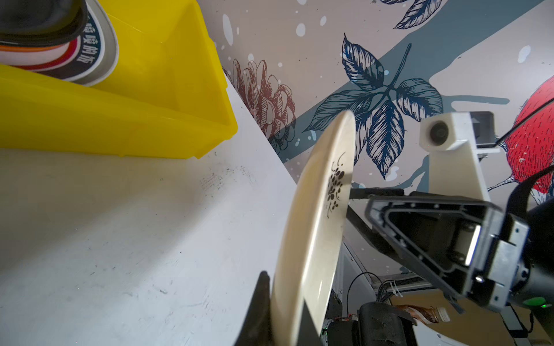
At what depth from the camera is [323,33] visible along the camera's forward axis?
434 millimetres

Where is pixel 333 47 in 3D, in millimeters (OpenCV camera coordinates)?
(129, -255, 438)

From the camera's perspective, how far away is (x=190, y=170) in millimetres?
295

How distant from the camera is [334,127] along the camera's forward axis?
3.52 inches

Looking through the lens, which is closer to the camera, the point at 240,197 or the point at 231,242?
the point at 231,242

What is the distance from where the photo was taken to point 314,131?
0.53 m

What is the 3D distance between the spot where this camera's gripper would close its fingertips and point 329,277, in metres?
0.09

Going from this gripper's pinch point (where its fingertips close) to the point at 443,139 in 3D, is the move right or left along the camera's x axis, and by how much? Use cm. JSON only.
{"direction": "right", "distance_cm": 15.4}

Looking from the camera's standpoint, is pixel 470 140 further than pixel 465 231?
Yes

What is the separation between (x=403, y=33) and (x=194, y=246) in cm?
51.4

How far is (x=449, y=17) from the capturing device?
353 mm

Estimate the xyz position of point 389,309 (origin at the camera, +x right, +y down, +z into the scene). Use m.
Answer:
(0.186, 0.215, 0.318)

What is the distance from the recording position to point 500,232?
137 mm

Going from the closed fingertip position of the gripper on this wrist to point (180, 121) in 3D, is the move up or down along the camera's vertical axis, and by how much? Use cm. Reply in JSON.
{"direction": "up", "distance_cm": 9.5}

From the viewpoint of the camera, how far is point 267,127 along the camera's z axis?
0.58 m

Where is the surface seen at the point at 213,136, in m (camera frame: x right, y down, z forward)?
(-0.076, -0.037, 0.239)

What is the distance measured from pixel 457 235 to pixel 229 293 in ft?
0.84

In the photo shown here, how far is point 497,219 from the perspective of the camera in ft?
0.44

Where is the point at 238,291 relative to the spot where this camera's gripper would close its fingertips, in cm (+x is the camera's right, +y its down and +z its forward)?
(-5.2, 11.2, 18.1)

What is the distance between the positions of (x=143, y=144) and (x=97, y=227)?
87mm

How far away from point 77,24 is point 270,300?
0.29 m

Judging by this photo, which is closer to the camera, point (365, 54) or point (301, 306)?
point (301, 306)

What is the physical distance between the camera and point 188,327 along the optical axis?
8.33 inches

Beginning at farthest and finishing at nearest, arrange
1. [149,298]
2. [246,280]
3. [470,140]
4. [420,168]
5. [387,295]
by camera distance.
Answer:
[387,295], [420,168], [246,280], [149,298], [470,140]

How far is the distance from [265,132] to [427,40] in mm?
410

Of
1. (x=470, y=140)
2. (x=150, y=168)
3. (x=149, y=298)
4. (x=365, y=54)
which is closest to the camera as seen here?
(x=470, y=140)

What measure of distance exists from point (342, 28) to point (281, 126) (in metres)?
0.25
